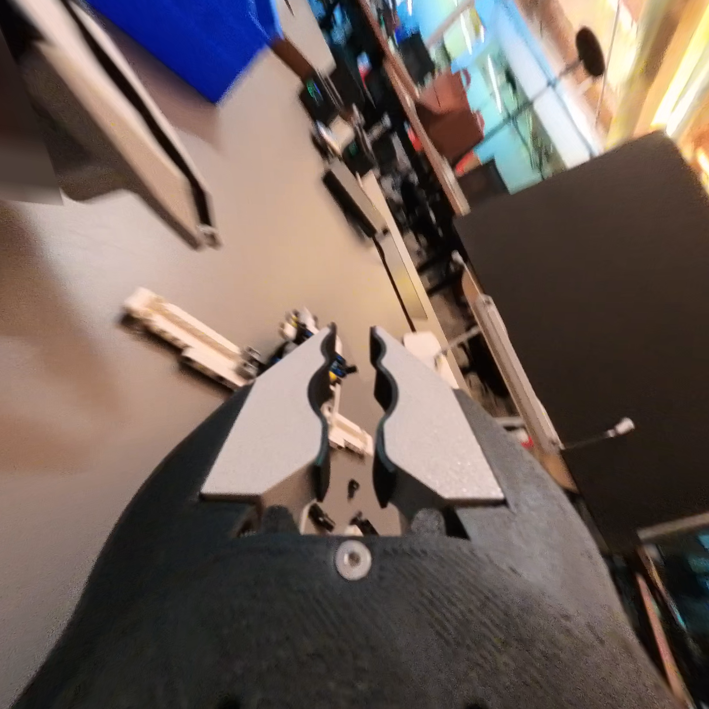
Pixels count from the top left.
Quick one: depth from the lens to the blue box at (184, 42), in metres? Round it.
Approx. 0.28 m.
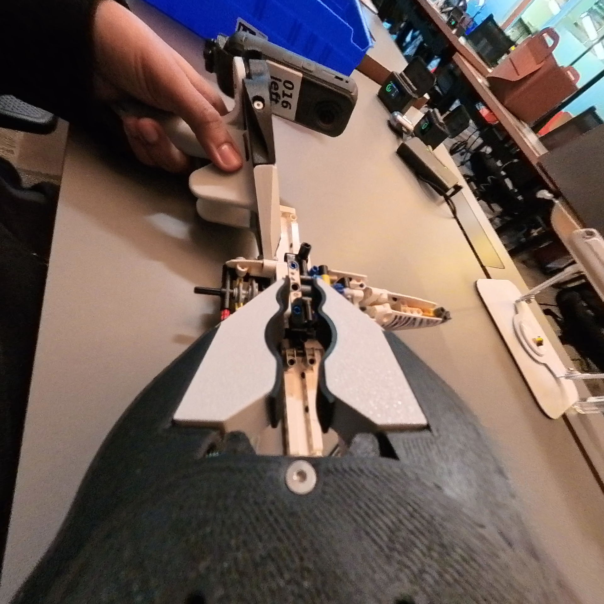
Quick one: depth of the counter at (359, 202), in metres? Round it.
Approx. 0.36 m.
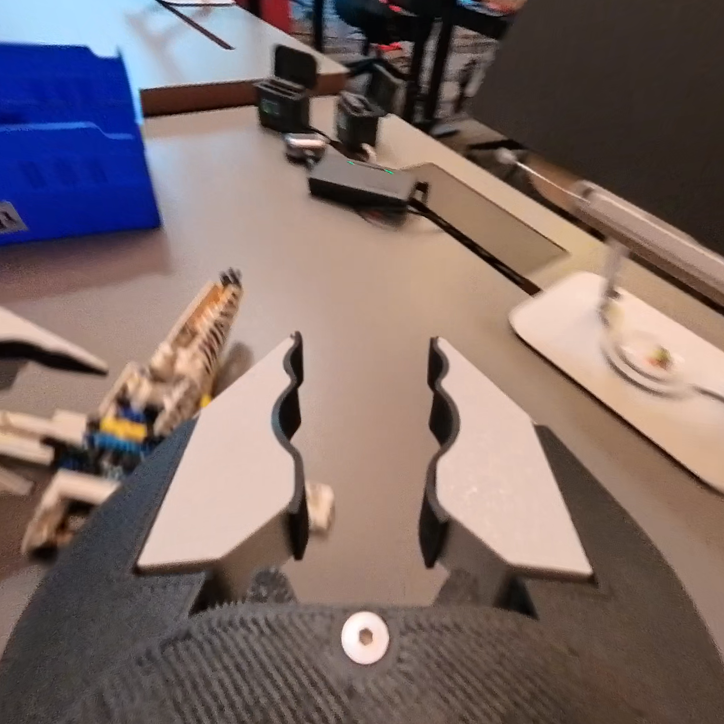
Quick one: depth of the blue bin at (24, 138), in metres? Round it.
Approx. 0.31 m.
